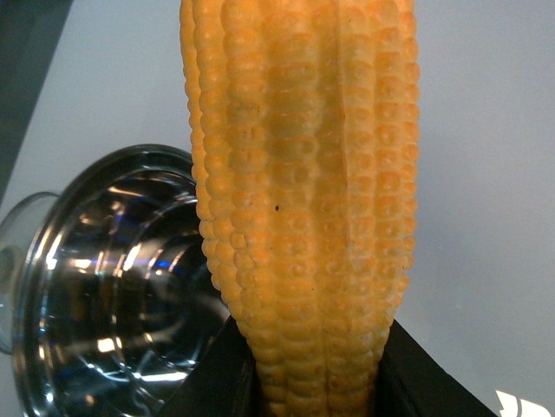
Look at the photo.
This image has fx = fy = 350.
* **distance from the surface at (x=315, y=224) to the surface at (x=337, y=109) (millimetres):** 21
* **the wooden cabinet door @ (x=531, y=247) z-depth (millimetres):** No wooden cabinet door in view.
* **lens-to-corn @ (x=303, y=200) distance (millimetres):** 62
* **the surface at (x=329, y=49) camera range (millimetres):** 60
